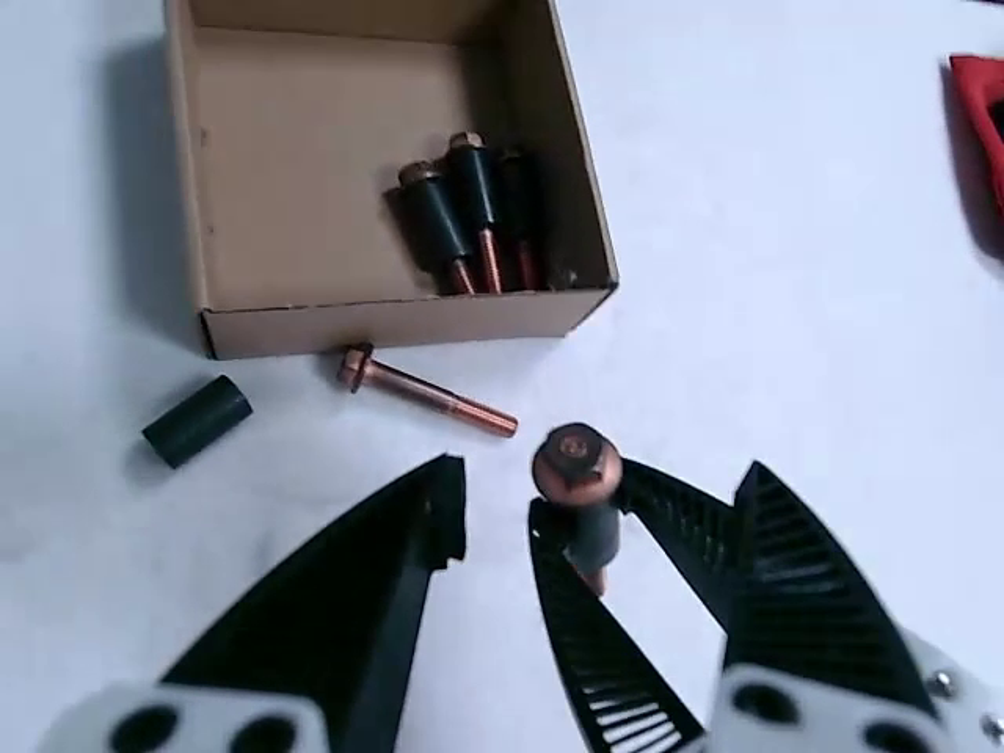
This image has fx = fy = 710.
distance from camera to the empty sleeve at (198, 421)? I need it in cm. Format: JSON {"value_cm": 25.6}
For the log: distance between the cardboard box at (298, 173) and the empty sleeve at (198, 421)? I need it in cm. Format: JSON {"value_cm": 12.2}
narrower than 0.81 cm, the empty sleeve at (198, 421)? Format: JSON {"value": false}
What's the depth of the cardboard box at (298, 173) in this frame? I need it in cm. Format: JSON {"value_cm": 31.4}
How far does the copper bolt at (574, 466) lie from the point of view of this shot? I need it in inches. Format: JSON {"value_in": 6.5}
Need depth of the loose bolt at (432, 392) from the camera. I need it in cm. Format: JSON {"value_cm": 29.3}
